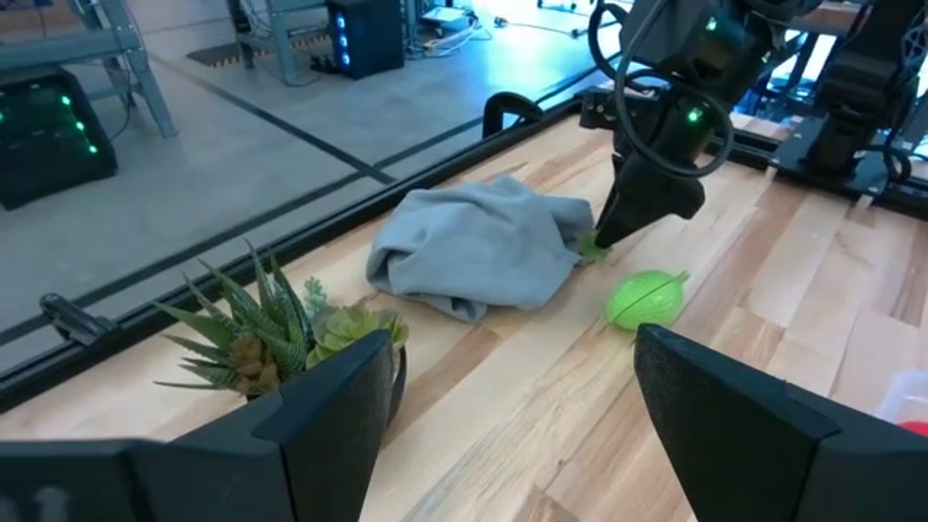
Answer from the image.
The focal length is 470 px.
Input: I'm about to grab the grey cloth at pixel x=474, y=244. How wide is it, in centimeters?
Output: 18.3 cm
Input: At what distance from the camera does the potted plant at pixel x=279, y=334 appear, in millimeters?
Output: 279 mm
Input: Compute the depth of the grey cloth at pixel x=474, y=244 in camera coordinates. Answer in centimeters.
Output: 42.2 cm
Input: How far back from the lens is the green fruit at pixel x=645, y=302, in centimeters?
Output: 38.8 cm
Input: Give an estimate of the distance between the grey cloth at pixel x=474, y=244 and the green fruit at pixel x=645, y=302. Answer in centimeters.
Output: 15.3 cm
